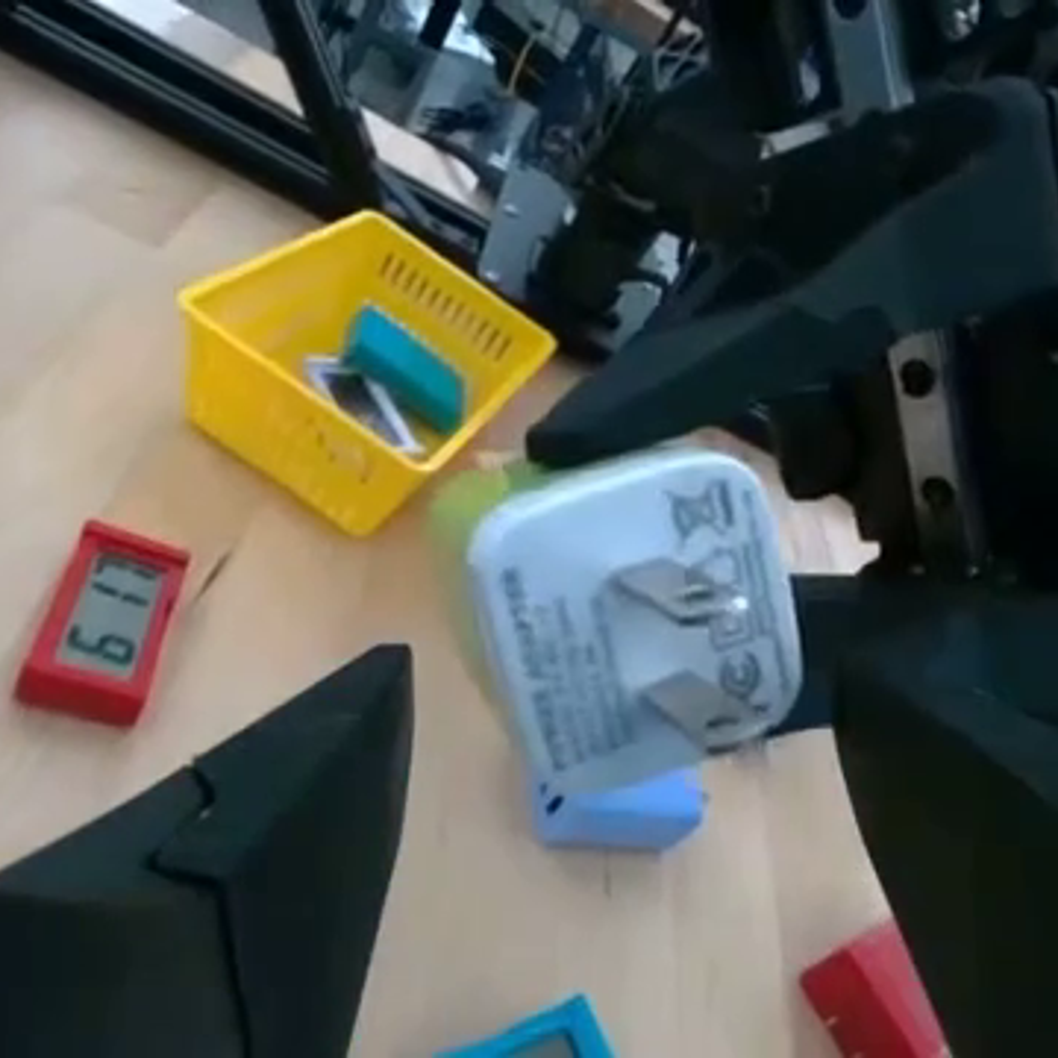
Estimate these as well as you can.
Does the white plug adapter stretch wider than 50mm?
no
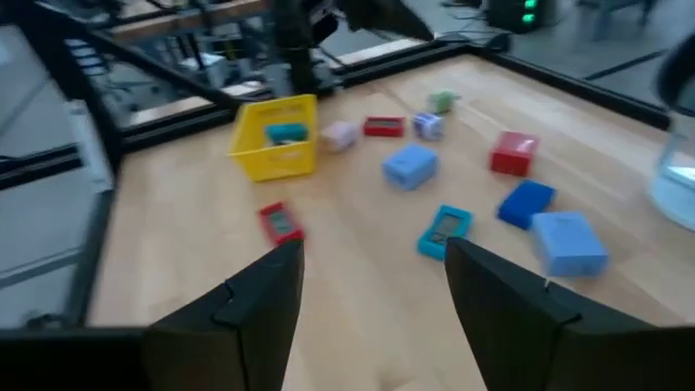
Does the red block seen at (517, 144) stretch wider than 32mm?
yes
